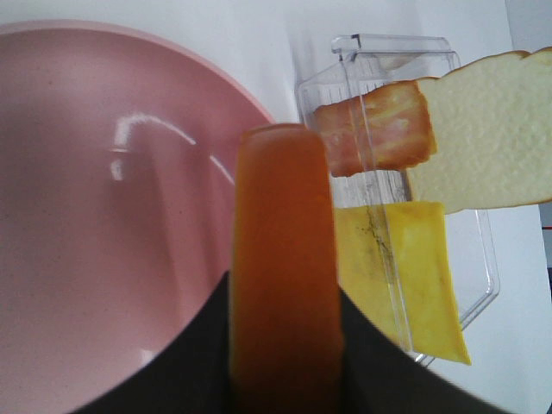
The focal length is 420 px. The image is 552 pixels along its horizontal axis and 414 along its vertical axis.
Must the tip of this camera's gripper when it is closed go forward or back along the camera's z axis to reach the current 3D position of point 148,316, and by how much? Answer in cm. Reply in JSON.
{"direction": "forward", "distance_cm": 6.9}

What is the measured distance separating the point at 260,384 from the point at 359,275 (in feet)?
0.666

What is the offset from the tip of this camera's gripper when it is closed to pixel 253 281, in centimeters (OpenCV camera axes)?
(-0.3, -1.6, -4.9)

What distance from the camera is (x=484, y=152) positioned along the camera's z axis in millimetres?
296

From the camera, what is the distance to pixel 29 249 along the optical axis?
16.2 centimetres

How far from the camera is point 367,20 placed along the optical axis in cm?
33.1

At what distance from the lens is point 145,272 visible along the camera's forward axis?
0.625 feet

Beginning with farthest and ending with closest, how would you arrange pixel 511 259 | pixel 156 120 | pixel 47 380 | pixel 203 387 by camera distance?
pixel 511 259 → pixel 156 120 → pixel 47 380 → pixel 203 387

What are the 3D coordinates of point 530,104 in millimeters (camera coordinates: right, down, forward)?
(164, -53, 275)

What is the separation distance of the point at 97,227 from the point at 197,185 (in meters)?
0.052

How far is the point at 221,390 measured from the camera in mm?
67

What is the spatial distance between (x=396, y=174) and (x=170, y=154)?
195 mm

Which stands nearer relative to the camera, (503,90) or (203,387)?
(203,387)

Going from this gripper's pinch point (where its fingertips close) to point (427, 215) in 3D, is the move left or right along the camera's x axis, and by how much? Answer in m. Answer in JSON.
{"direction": "right", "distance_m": 0.079}

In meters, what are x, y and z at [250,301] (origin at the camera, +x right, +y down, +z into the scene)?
(-0.004, 0.019, 0.071)

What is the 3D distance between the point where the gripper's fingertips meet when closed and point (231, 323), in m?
0.049

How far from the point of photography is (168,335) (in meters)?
0.195

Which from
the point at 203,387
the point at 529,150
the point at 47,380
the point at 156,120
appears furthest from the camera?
the point at 529,150

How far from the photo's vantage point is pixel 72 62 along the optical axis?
16.7 centimetres

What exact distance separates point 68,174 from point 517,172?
0.888ft

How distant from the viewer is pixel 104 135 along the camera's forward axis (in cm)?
18.2

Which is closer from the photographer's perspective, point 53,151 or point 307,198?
point 307,198

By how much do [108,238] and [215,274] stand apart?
57 mm

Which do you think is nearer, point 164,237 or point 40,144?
point 40,144

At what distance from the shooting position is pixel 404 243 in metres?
0.233

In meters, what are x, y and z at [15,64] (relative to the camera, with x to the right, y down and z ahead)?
(-0.093, -0.044, 0.154)
